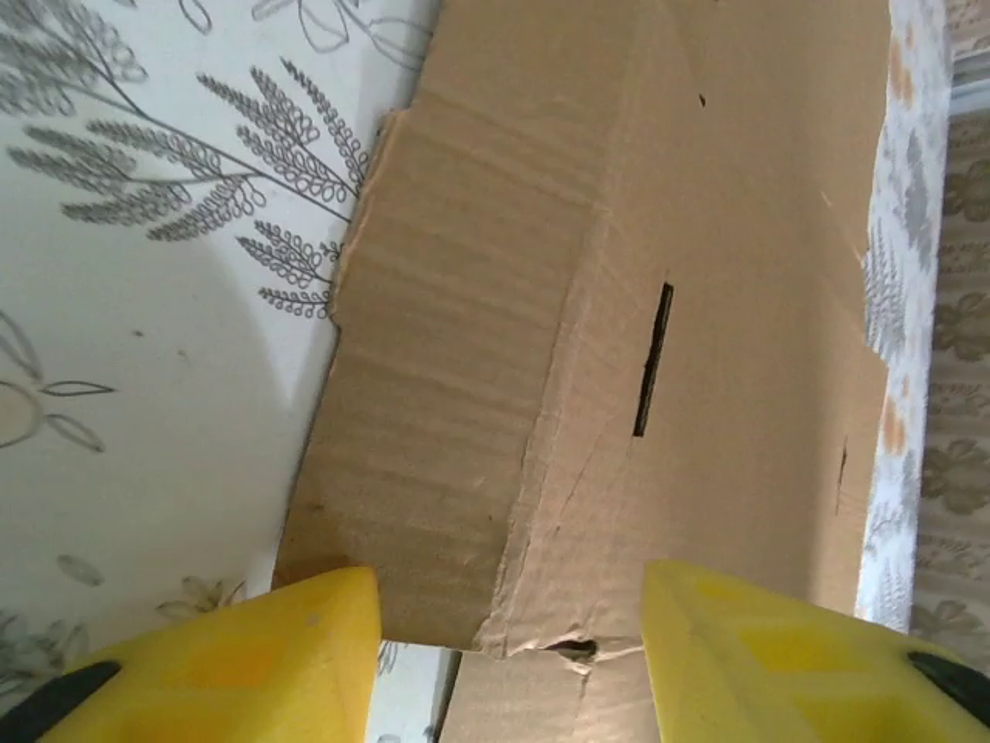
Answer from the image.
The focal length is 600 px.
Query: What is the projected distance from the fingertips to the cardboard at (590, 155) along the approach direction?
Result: 6.0 centimetres
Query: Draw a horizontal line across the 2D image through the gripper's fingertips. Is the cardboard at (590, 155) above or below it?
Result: above
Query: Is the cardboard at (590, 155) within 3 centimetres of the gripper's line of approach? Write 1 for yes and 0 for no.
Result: 0
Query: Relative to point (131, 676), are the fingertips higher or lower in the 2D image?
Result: higher
